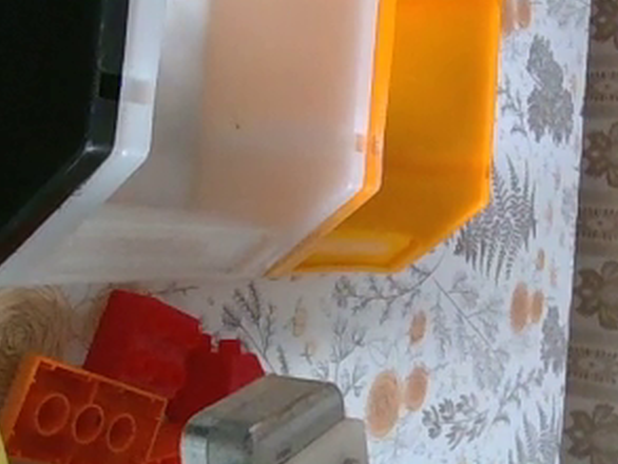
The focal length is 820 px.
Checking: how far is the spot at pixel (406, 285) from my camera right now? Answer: 508 millimetres
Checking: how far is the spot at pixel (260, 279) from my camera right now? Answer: 391 millimetres
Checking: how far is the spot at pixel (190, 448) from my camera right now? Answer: 202 millimetres
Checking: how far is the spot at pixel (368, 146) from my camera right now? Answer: 307 millimetres
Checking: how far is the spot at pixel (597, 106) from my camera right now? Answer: 821 millimetres
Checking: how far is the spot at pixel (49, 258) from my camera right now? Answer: 246 millimetres
